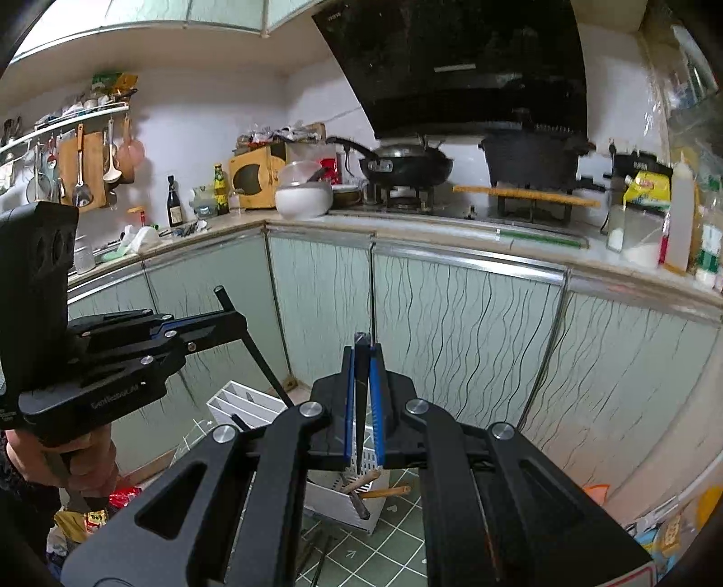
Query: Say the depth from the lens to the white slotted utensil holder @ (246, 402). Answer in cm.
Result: 31.8 centimeters
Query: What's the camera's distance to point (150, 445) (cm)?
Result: 65.3 centimeters
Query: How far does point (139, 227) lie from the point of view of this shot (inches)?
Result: 35.7 inches
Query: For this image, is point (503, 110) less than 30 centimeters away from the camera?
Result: No
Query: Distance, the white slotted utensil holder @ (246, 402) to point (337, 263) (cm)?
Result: 49.5 centimeters
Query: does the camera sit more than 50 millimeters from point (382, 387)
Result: Yes
